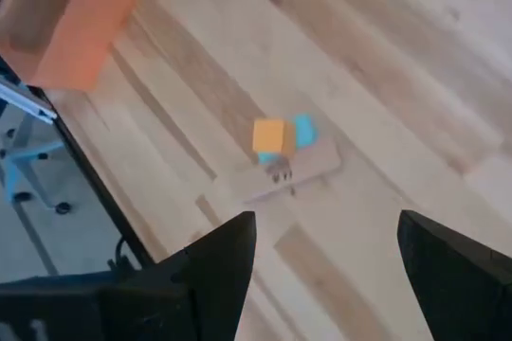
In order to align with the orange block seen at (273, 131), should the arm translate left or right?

Left

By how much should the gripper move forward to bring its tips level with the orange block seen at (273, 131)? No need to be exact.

About 18 cm

